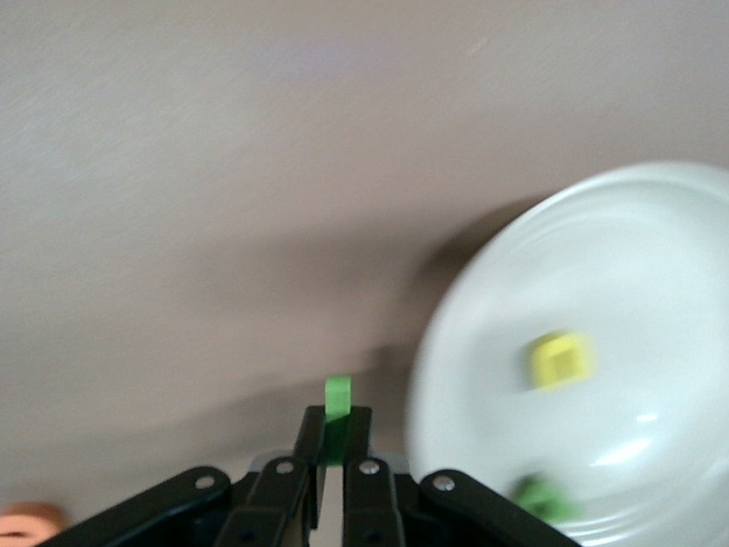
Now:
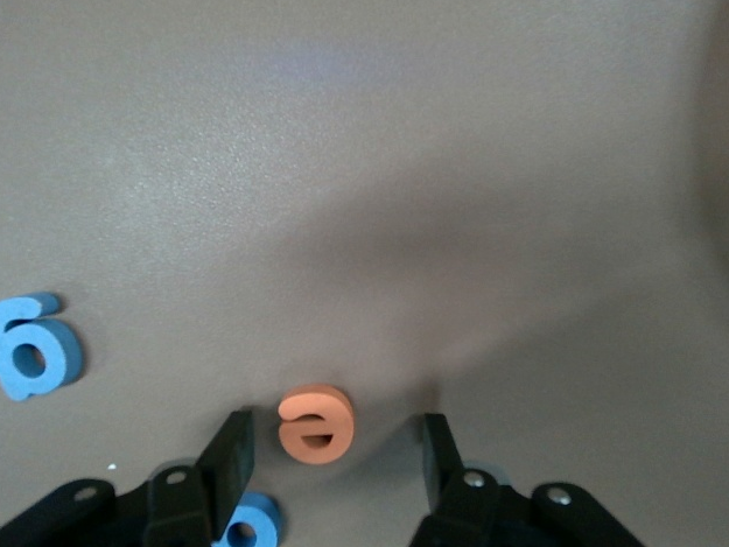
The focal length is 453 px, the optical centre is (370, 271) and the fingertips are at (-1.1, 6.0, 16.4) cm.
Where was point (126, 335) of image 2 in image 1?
out of view
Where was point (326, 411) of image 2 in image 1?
[25, 528]
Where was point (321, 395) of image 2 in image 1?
[19, 516]
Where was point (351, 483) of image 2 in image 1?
out of view
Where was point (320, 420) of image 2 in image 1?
[19, 536]
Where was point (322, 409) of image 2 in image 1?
[22, 528]
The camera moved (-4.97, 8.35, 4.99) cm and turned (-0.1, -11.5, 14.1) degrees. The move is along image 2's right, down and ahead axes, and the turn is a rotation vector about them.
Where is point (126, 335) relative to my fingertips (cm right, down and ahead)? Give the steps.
In image 1: out of view, so can't triangulate
Estimated depth ≈ 15.3 cm
Right of the camera = (x − centre x) × depth / focal length = (126 − 370) × 15.3 / 453 = -8.2 cm
Down from the camera = (y − centre y) × depth / focal length = (335 − 271) × 15.3 / 453 = 2.2 cm
From the fingertips = (right, down, depth) − fingertips = (-8.2, 2.2, 15.3) − (-1.1, 6.0, 16.4) = (-7.1, -3.8, -1.1) cm
Between the fingers? no
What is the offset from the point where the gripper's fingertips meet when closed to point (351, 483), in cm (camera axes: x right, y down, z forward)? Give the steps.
In image 1: out of view, so can't triangulate
Estimated depth ≈ 16.1 cm
Right of the camera = (x − centre x) × depth / focal length = (351 − 370) × 16.1 / 453 = -0.7 cm
Down from the camera = (y − centre y) × depth / focal length = (483 − 271) × 16.1 / 453 = 7.5 cm
From the fingertips = (right, down, depth) − fingertips = (-0.7, 7.5, 16.1) − (-1.1, 6.0, 16.4) = (0.4, 1.5, -0.3) cm
Between the fingers? maybe
